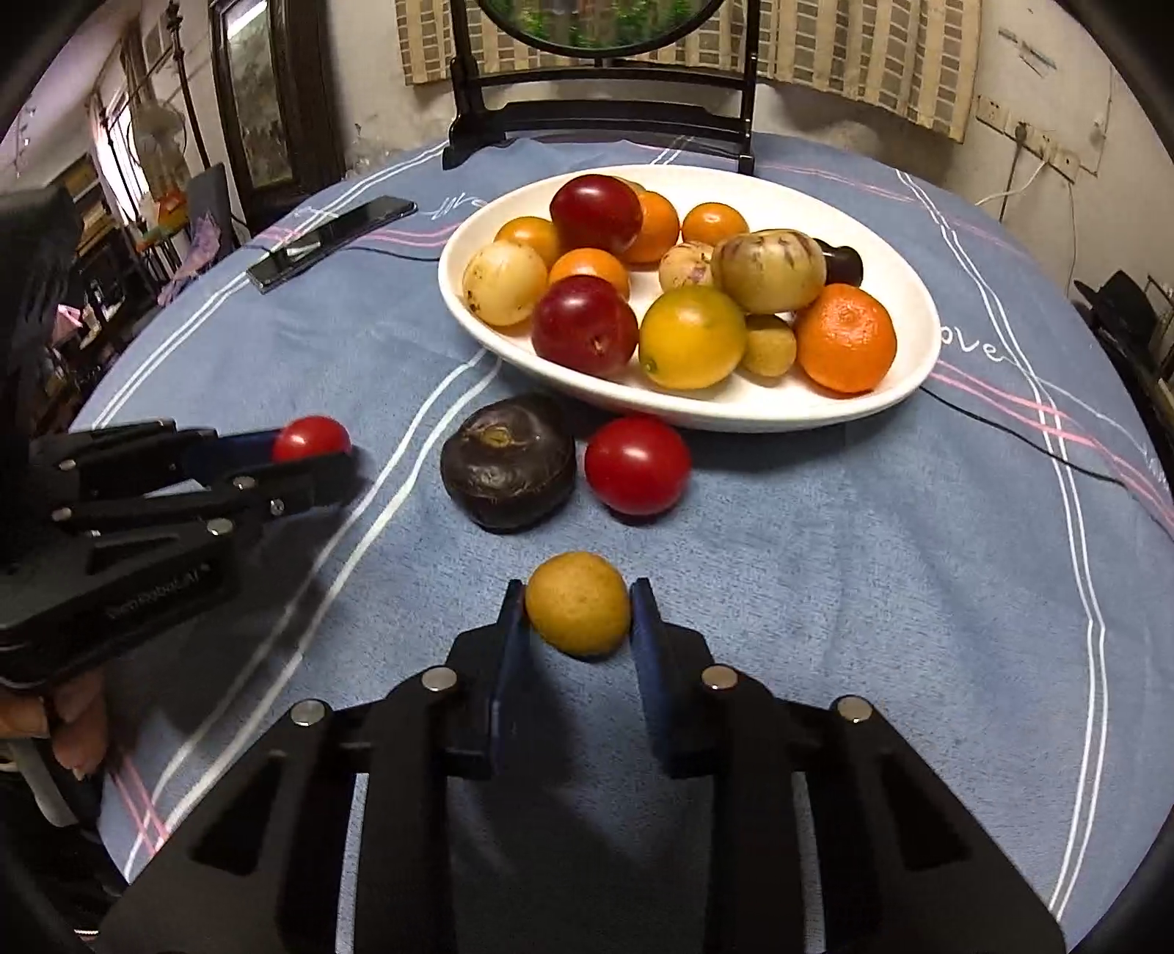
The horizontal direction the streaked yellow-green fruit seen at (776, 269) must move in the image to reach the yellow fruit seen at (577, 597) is left.
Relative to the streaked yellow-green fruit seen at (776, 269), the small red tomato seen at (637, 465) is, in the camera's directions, 51 mm to the left, 68 mm down and 3 mm back.
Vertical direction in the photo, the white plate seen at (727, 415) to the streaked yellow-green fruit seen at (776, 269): up.
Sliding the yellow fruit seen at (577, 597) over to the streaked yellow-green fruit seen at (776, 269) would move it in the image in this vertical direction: up.
